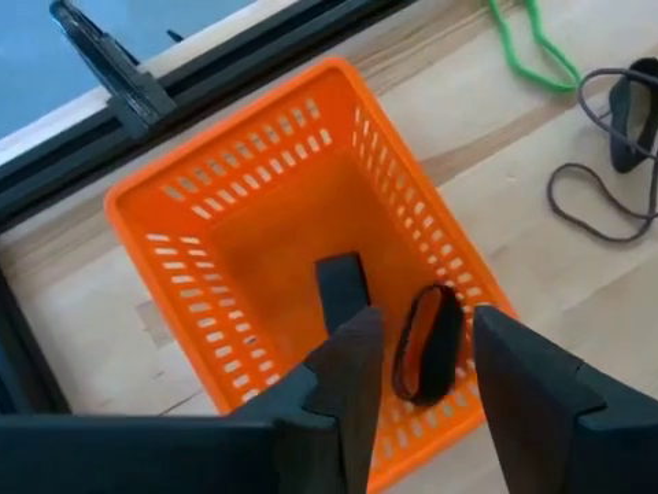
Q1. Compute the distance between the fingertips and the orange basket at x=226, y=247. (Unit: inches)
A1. around 6 inches

